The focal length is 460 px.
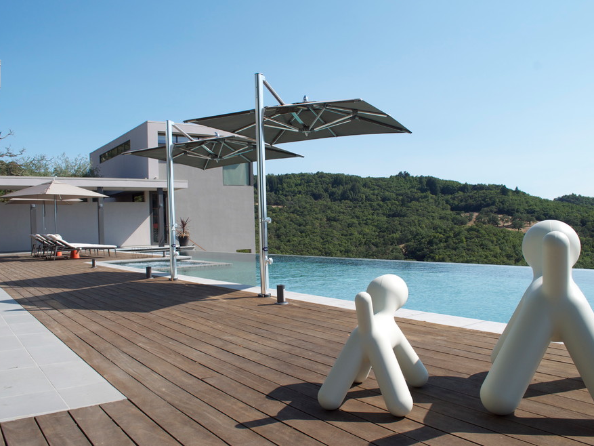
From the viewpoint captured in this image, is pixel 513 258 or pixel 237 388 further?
pixel 513 258

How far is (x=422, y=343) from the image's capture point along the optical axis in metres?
3.84

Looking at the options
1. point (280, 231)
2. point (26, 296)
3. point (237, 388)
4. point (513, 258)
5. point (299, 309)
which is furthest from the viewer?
point (280, 231)

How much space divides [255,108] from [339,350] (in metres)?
3.99

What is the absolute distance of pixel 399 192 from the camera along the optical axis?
93.0 feet

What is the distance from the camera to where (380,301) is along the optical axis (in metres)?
2.72

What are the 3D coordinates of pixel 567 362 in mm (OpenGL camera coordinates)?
(1941, -999, -3264)

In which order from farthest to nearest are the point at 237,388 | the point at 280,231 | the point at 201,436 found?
the point at 280,231
the point at 237,388
the point at 201,436

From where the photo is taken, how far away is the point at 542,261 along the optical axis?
2365 mm

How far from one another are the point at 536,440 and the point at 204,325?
11.3ft

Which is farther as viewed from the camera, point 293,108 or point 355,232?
point 355,232

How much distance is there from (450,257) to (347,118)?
40.2 feet

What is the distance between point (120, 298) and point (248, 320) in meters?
2.78

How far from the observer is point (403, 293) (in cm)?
281

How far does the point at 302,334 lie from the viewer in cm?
430

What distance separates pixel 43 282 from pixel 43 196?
7110 millimetres

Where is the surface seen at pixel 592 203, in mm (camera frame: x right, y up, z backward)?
(13907, 909, -21335)

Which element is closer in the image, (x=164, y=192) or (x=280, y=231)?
(x=164, y=192)

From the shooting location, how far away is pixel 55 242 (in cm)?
1481

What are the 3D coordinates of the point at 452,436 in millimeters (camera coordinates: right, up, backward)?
(732, -1003, -2142)

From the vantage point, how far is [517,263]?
628 inches

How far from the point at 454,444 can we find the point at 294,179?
29759 millimetres

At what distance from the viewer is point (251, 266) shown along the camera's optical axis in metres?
12.3
